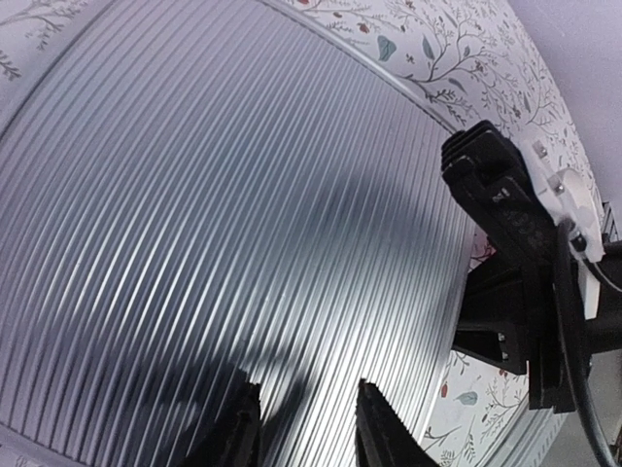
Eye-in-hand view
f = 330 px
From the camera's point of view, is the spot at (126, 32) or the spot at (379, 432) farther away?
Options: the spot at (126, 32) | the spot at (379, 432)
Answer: the spot at (126, 32)
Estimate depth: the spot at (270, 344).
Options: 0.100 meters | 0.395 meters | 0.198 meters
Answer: 0.100 meters
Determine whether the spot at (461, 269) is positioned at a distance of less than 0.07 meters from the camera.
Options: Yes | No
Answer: No
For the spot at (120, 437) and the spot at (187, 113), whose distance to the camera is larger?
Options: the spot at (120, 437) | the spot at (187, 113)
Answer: the spot at (187, 113)
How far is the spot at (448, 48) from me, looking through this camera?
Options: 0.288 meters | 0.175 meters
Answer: 0.288 meters
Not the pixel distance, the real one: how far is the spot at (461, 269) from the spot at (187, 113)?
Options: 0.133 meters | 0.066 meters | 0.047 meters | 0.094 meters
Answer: 0.133 meters
